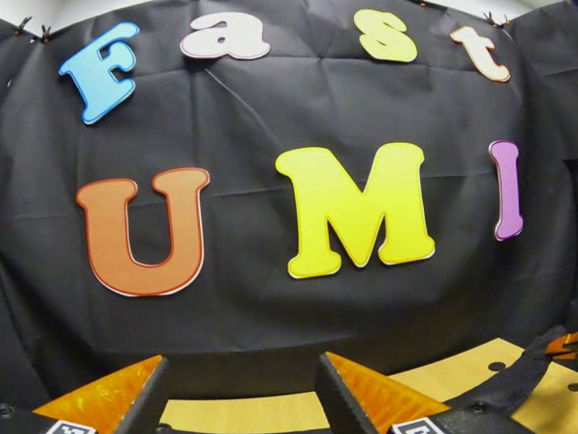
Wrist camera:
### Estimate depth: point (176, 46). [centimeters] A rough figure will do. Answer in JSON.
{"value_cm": 61}

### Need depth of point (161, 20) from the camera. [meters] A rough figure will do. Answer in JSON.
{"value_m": 0.61}

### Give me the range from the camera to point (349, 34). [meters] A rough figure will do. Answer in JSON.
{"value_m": 0.66}

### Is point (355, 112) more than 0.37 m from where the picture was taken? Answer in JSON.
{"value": true}

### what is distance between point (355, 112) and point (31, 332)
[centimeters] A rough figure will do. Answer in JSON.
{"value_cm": 99}

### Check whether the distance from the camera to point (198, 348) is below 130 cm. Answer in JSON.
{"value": true}

